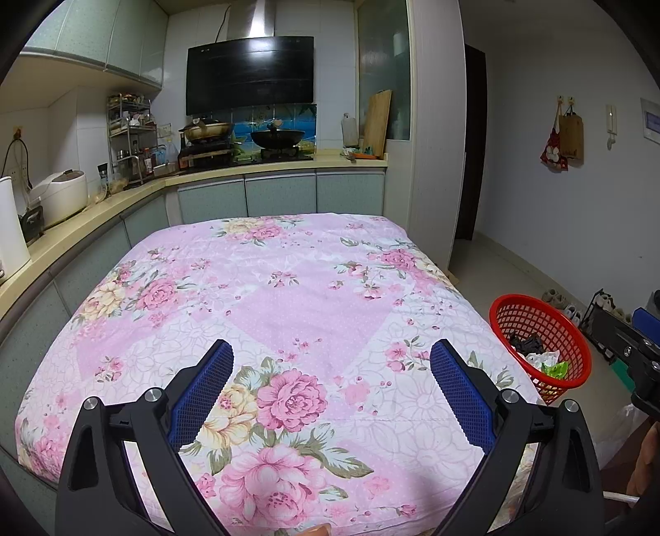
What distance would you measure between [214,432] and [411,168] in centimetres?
117.1

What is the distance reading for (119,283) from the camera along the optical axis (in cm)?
35.9

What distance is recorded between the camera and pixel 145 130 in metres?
1.092

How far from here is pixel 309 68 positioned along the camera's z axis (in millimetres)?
1252

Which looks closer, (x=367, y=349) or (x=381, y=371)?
(x=381, y=371)

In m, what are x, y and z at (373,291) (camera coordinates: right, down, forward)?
(0.062, 0.025, 0.355)

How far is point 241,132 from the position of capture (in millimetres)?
1471

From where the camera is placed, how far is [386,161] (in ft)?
4.098

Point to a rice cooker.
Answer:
(62,194)

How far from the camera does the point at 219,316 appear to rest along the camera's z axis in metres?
0.307

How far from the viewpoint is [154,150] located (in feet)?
4.053

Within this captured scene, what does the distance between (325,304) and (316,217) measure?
0.345 metres

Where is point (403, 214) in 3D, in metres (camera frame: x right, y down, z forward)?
(0.361, -0.292, 1.193)

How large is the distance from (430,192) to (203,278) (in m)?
1.079

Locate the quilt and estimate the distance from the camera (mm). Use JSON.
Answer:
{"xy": [289, 313], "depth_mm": 315}

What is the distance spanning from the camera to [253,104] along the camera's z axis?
131.4 centimetres

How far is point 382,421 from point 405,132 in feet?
3.934

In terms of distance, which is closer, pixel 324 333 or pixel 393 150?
pixel 324 333

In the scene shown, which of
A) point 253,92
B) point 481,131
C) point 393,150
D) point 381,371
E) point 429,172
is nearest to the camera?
point 381,371
